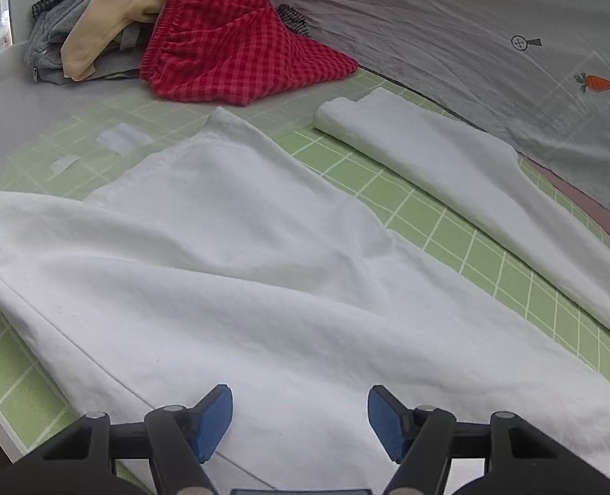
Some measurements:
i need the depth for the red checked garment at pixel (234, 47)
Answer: 16.4 in.
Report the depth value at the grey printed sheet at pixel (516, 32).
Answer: 17.0 in.
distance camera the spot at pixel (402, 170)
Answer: 14.2 in.
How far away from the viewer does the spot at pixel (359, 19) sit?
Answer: 22.9 in.
